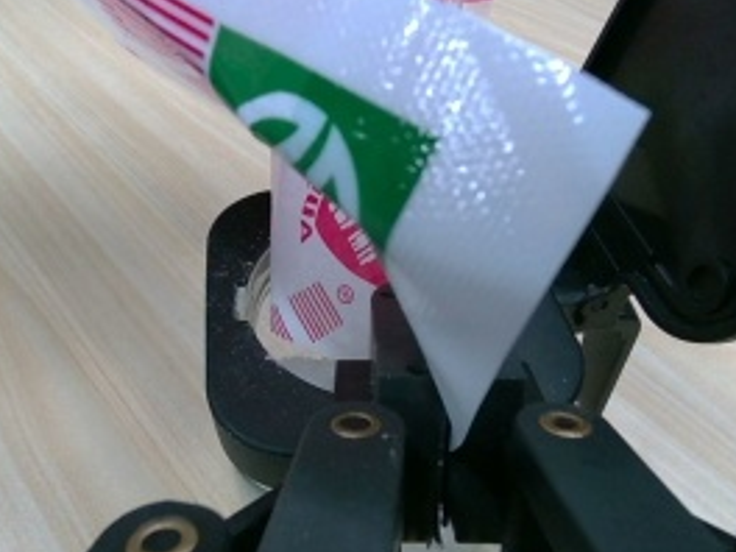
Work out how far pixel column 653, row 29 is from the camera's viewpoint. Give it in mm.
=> About 124 mm.
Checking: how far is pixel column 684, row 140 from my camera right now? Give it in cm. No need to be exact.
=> Roughly 11 cm from the viewpoint.
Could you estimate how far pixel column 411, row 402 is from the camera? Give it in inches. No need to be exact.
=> Approximately 3 in.
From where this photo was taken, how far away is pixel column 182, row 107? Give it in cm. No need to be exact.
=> The depth is 33 cm.
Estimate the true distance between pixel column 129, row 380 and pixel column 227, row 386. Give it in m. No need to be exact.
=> That's roughly 0.11 m.
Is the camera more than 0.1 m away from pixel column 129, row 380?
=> Yep.
